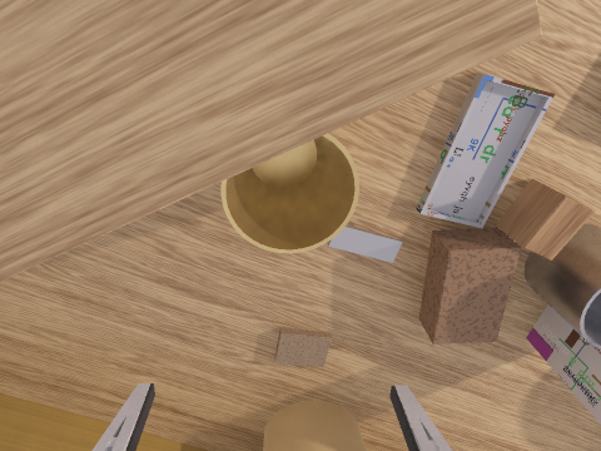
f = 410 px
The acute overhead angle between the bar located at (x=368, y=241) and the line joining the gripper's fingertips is 17 degrees.
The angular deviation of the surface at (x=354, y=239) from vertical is 90 degrees.
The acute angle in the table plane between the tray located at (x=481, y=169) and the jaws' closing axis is 75 degrees.
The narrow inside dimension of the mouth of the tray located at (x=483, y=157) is 53 mm.
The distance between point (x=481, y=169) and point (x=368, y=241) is 113 mm.
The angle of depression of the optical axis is 64 degrees.
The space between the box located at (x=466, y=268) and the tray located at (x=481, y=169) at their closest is 5 mm.
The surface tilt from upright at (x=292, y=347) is 90 degrees.
